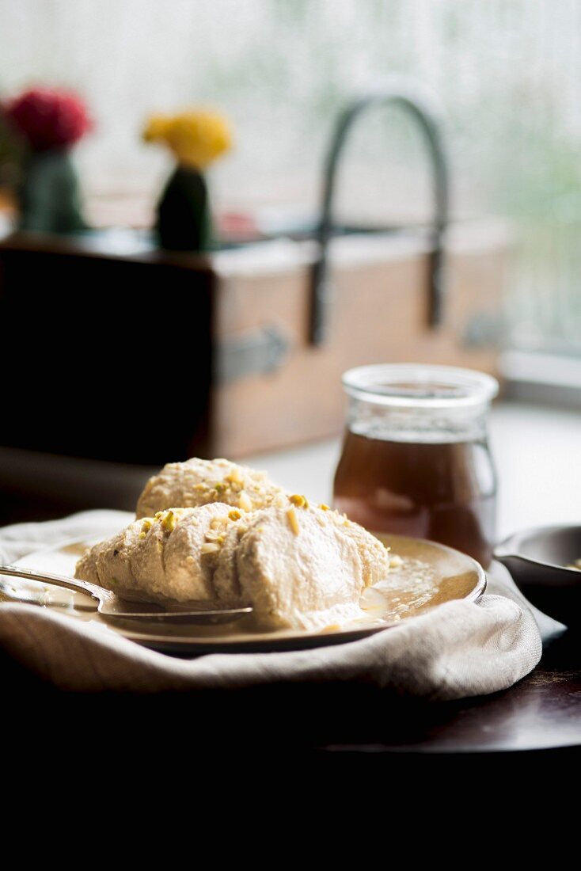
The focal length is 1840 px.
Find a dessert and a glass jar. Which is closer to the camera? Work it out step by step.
Dessert: at (244, 560), depth ≈ 75.1 cm
Glass jar: at (421, 454), depth ≈ 87.9 cm
Depths: 75.1 < 87.9
Answer: dessert
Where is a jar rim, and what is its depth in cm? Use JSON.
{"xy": [419, 386], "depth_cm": 93.2}
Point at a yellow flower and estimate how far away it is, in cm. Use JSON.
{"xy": [191, 136], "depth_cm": 131.8}
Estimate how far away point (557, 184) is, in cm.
177.1
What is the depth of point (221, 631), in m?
0.75
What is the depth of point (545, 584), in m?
0.81
